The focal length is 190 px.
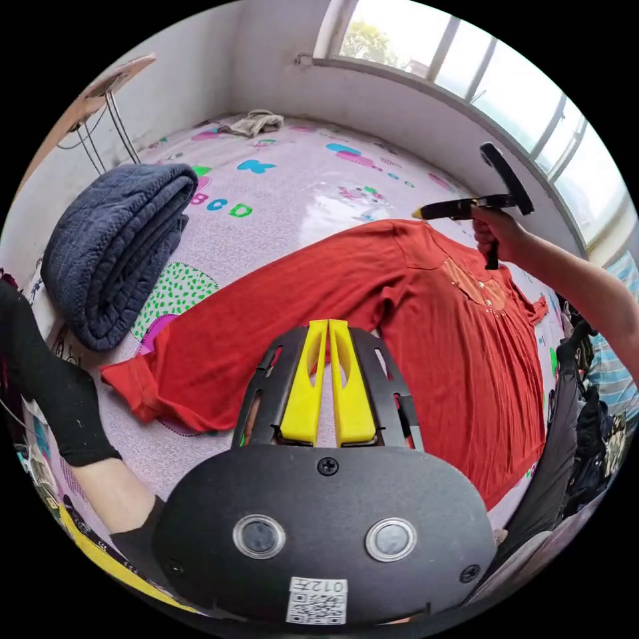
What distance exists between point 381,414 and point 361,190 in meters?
0.445

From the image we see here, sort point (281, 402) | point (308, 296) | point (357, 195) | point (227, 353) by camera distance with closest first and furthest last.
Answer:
point (281, 402), point (227, 353), point (308, 296), point (357, 195)

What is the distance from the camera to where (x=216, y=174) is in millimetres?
297

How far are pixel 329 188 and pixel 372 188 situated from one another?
119 millimetres

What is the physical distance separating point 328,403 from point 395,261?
21.9 centimetres

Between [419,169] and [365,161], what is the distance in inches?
12.64

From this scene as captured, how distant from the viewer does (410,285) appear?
254 mm

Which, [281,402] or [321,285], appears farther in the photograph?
[321,285]

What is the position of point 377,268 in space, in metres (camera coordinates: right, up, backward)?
(0.077, 0.079, -0.249)

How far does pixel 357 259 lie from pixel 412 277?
91 millimetres

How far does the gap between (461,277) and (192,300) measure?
43.7 centimetres

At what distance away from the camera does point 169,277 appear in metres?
0.193

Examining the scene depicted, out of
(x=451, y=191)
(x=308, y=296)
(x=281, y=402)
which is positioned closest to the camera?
(x=281, y=402)

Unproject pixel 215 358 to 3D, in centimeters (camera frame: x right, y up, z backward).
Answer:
(-10.8, -3.3, -17.0)

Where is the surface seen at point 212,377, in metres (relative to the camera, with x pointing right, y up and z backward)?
(-0.109, -0.052, -0.163)

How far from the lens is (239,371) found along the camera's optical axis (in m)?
0.171

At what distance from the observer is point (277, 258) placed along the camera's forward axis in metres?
0.232

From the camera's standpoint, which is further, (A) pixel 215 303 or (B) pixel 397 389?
(A) pixel 215 303

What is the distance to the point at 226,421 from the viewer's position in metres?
0.152

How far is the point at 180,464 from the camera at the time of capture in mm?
124

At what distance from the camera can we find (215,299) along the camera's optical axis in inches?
7.57

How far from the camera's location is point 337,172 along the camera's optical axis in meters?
0.369

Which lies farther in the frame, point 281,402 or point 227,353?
point 227,353
